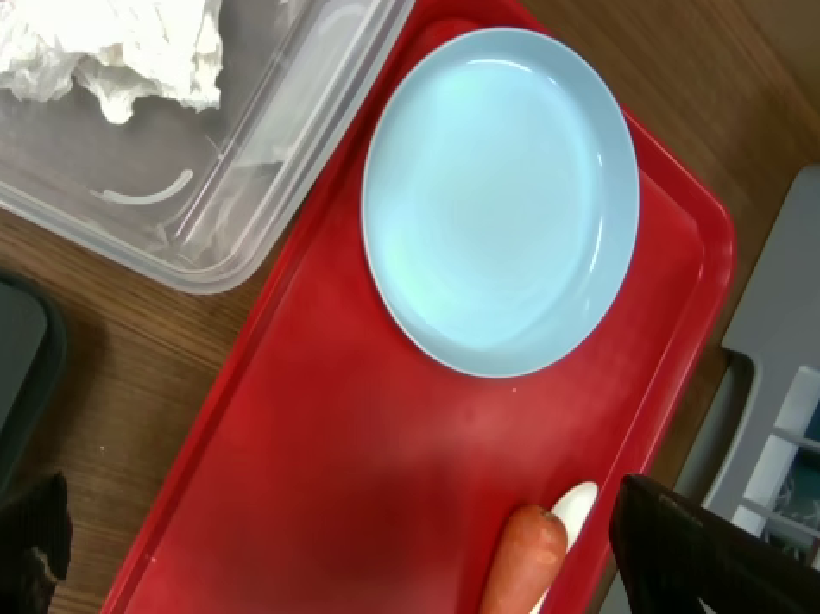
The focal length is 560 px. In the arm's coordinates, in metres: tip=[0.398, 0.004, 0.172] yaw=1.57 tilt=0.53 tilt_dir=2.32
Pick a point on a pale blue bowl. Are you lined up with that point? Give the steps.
Pale blue bowl: at (503, 173)
Going straight down, the gripper lands at: (188, 337)
Gap right in the image ≈ 0.174 m
Gap up in the image ≈ 0.085 m
Image right, in the arm's axes = (cos(yaw), sin(yaw)) = (cos(1.57), sin(1.57)) = (0.001, 1.000)
Image up, in the arm's axes = (-sin(yaw), cos(yaw)) = (-1.000, 0.001)
Move = gap right · image right + gap up · image up = 0.174 · (0.001, 1.000) + 0.085 · (-1.000, 0.001) = (-0.085, 0.174) m
Goal = tip + move = (0.398, 0.004) + (-0.085, 0.174) = (0.313, 0.178) m
Length of the move = √((-0.085)² + 0.174²) = 0.194 m
Lined up (within 0.02 m)? 0.194 ≥ 0.02, so no
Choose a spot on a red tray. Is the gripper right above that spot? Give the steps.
Red tray: at (365, 457)
Going straight down, the gripper lands at: (188, 337)
Gap right in the image ≈ 0.092 m
Gap up in the image ≈ -0.072 m
Image right, in the arm's axes = (cos(yaw), sin(yaw)) = (cos(1.57), sin(1.57)) = (0.001, 1.000)
Image up, in the arm's axes = (-sin(yaw), cos(yaw)) = (-1.000, 0.001)
Move = gap right · image right + gap up · image up = 0.092 · (0.001, 1.000) + (-0.072) · (-1.000, 0.001) = (0.072, 0.092) m
Goal = tip + move = (0.398, 0.004) + (0.072, 0.092) = (0.470, 0.096) m
Length of the move = √(0.072² + 0.092²) = 0.117 m
Lined up (within 0.02 m)? 0.117 ≥ 0.02, so no
